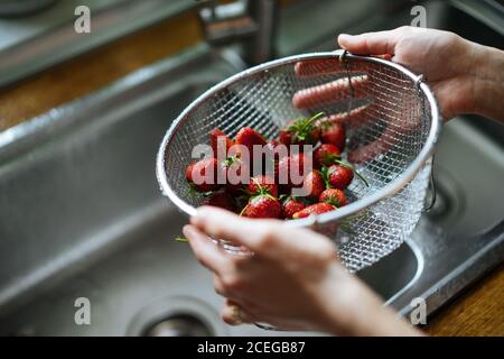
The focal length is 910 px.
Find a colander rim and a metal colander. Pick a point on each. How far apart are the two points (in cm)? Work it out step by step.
Colander rim: pixel (346, 209), depth ≈ 68.3 cm
Metal colander: pixel (370, 147), depth ≈ 86.5 cm
Offset across the image ≈ 6.7 cm
Depth offset = 86.5 - 68.3 = 18.2 cm
Distance = √(offset across the image² + depth offset²) = √(6.7² + 18.2²) = 19.4 cm
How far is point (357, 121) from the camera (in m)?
0.879
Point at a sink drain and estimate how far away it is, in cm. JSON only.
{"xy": [177, 319], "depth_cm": 95.2}
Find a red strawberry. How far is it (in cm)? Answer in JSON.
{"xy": [314, 210], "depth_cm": 75.2}
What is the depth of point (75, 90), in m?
1.011
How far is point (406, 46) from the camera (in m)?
0.813
